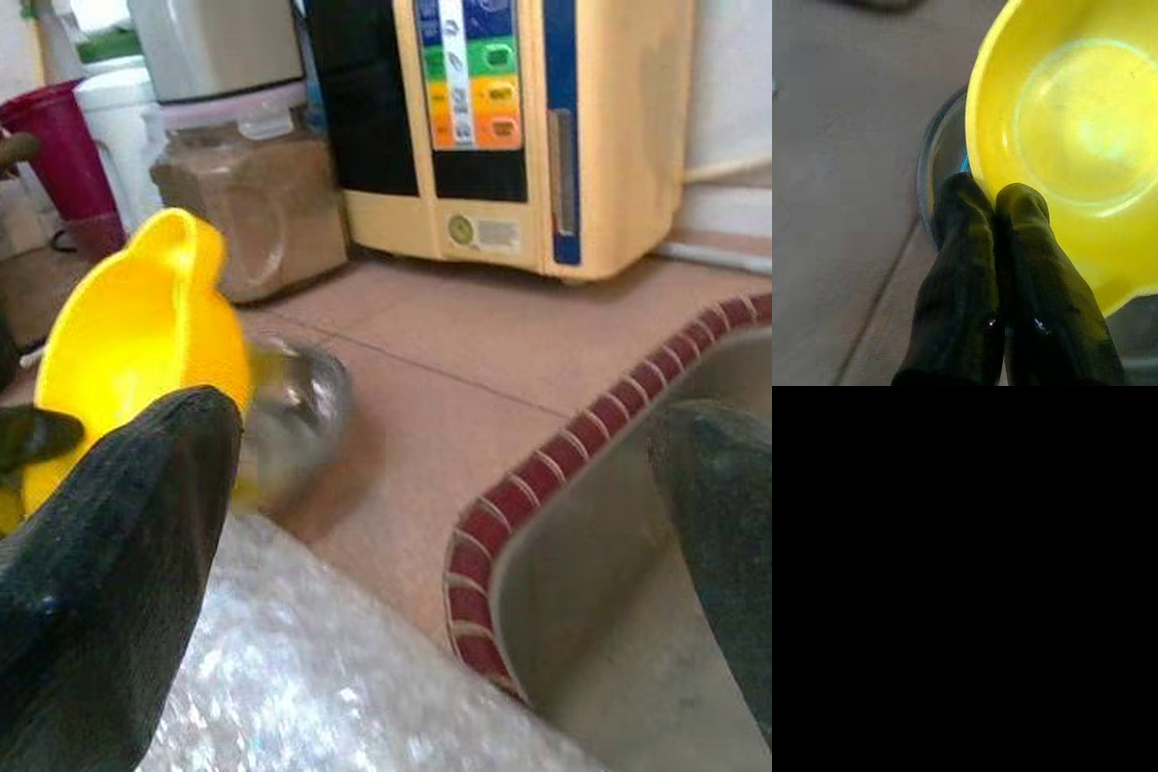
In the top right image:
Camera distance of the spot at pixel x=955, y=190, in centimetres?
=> Close to 9.6 centimetres.
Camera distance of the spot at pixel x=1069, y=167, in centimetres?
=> Close to 13.8 centimetres.
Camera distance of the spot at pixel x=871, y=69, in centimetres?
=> Close to 20.7 centimetres.
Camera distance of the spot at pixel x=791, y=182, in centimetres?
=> Close to 15.1 centimetres.
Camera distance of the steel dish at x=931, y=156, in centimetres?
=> Close to 16.9 centimetres.
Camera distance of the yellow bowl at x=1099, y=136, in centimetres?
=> Close to 13.7 centimetres.
